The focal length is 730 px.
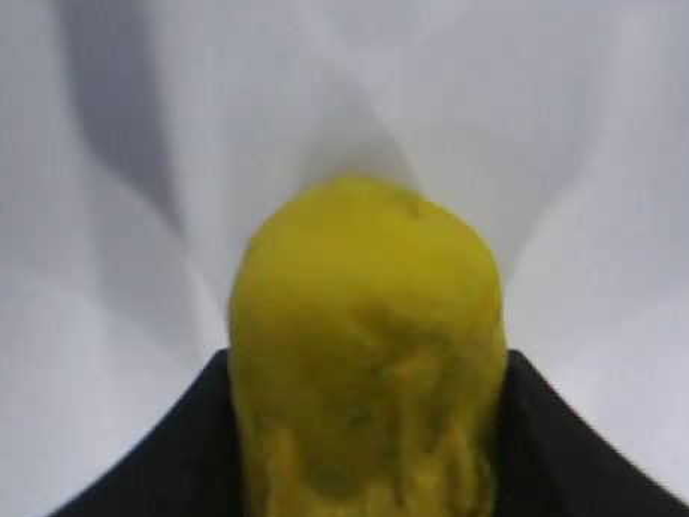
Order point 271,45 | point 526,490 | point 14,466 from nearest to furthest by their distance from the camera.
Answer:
point 526,490 < point 271,45 < point 14,466

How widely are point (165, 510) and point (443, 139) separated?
0.243 feet

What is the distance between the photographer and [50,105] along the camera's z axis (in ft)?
0.413

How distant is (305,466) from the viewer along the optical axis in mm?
100

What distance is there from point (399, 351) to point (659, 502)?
3.6 centimetres

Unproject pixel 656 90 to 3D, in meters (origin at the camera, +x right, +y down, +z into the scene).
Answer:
(0.050, -0.027, 0.116)

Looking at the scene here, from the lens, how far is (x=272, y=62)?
0.394ft

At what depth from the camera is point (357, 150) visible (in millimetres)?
125

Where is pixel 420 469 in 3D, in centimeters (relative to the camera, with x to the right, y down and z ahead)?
(1.0, 2.9, 10.0)

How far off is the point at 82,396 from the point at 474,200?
87 mm

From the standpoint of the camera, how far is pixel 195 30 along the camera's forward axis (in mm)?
119

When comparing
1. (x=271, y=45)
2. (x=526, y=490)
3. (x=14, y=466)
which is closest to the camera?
(x=526, y=490)

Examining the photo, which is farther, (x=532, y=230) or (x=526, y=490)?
(x=532, y=230)

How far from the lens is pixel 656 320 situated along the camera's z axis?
0.436 ft

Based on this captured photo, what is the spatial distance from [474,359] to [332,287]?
0.074 feet

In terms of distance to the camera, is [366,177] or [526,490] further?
[366,177]

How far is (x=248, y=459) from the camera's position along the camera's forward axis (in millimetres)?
102

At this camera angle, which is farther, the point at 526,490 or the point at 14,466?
the point at 14,466

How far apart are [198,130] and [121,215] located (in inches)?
0.85

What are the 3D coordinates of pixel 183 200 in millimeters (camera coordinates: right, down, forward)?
(-28, -10, 131)

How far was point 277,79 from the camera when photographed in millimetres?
121

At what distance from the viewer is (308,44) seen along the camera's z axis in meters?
0.118

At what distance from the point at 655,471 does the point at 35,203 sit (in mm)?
129
